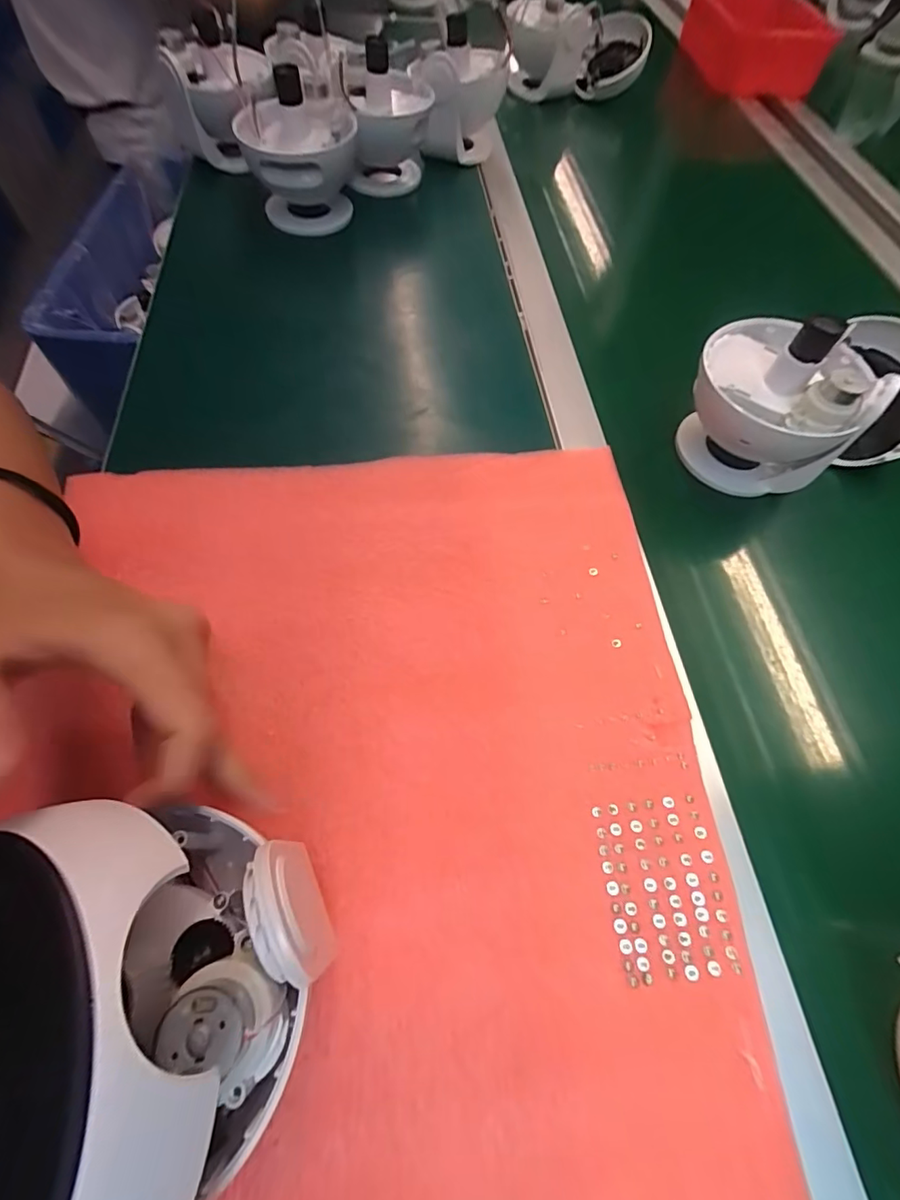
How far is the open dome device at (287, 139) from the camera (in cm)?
51.4
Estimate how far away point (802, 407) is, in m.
0.322
